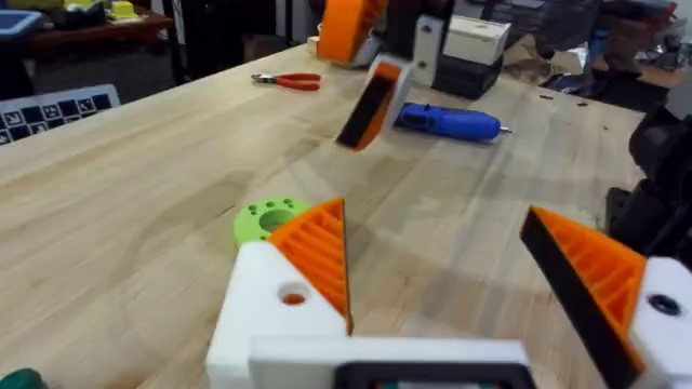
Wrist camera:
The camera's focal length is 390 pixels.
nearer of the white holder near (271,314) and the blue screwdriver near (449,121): The white holder.
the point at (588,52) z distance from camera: 142 cm.
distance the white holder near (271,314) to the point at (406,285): 27 cm.
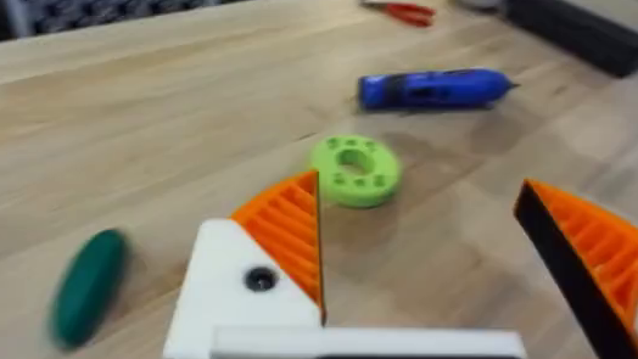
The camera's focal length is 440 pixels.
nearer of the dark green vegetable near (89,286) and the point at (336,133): The dark green vegetable near (89,286).
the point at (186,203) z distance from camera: 39 cm.
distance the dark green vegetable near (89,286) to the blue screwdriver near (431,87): 41 cm.
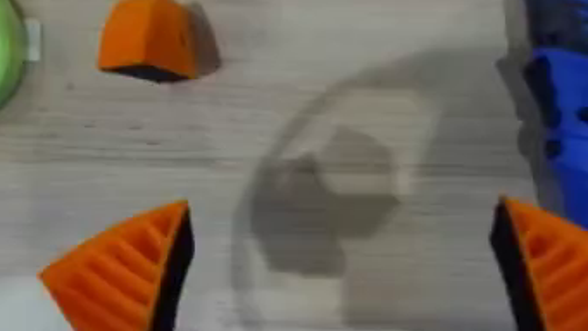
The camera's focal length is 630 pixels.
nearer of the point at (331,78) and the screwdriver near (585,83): The screwdriver near (585,83).
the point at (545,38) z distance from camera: 30 cm.
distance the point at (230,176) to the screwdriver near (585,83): 19 cm.
